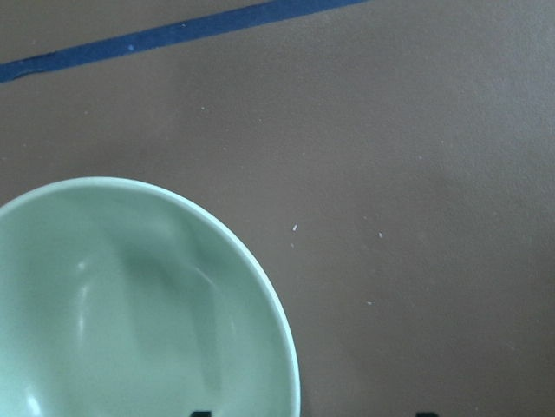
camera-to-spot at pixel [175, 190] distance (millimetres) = 188
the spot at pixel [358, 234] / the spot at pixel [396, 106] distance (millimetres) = 59
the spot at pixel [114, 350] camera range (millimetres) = 181
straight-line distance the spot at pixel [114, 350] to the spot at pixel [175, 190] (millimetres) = 77
